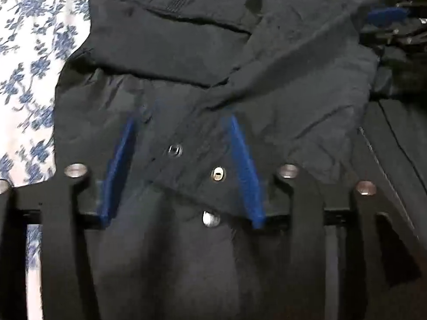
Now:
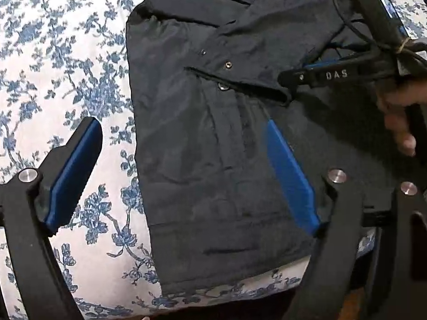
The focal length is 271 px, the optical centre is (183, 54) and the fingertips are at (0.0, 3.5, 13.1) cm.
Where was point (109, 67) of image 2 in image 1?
[34, 169]
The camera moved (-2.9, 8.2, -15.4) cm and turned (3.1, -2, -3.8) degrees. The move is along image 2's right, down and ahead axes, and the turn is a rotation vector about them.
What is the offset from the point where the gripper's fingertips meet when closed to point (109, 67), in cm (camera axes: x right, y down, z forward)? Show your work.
Same point in image 1: (34, 169)
Lens distortion: too large to triangulate
Estimated depth: about 33.7 cm
Right of the camera: about -9.5 cm
Down from the camera: about 1.6 cm
From the fingertips = (right, down, depth) - fingertips = (-9.5, 1.6, 33.7) - (0.0, 3.5, 13.1) = (-9.5, -1.9, 20.6) cm
Would the fingertips close on that exact spot? no
